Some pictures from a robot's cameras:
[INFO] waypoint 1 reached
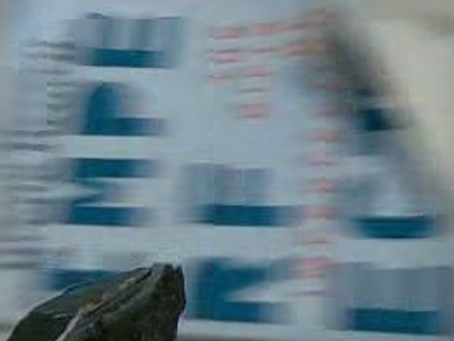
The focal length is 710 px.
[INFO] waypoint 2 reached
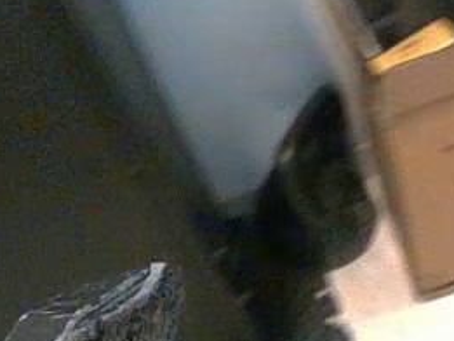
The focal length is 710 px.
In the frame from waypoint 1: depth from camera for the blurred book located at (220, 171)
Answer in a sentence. The blurred book located at (220, 171) sits about 273 mm away.
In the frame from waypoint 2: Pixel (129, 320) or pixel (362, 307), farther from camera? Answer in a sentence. Pixel (362, 307) is the farther one.
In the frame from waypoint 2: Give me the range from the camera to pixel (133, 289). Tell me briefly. Depth: 96 mm.
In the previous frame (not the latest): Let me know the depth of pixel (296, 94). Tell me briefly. Estimated at 271 mm.
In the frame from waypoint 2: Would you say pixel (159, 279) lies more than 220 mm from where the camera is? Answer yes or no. No
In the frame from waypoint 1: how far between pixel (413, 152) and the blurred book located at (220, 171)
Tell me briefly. About 73 mm, straight-line.
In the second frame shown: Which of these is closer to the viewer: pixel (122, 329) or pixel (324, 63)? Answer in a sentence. I'd say pixel (122, 329).
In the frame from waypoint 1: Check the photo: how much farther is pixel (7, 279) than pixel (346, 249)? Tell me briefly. Roughly 43 mm farther from the camera.
